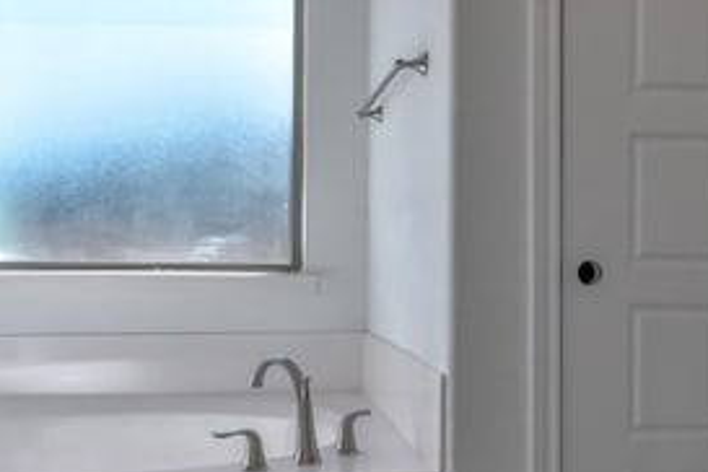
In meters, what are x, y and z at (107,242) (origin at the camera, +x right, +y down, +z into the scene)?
(-0.79, 0.02, 2.67)

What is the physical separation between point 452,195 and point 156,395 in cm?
128

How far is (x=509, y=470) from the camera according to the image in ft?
5.69

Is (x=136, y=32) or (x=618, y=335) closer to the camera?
(x=618, y=335)

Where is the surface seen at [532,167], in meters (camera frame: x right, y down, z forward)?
(0.36, -0.14, 1.75)

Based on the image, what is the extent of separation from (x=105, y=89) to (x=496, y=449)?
1.70 m

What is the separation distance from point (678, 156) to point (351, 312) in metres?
1.17

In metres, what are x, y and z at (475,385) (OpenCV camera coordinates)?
(0.24, 0.30, 1.73)

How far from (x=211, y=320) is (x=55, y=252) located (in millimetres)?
552

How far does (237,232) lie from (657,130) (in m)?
1.38

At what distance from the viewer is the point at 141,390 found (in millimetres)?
2567

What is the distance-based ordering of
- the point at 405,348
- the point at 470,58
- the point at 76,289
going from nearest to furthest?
the point at 470,58 < the point at 405,348 < the point at 76,289

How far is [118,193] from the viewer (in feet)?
8.80

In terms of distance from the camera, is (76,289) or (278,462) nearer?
(278,462)

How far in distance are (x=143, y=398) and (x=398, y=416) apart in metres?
0.86

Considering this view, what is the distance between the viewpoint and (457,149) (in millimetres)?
1736

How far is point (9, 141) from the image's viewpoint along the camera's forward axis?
2640mm

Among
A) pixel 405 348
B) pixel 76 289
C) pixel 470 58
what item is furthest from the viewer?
pixel 76 289

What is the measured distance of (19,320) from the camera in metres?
2.54

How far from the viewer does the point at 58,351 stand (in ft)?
8.33

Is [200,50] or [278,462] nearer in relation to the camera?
[278,462]

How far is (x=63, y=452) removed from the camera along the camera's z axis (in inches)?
90.4

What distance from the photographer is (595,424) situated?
1.77 m
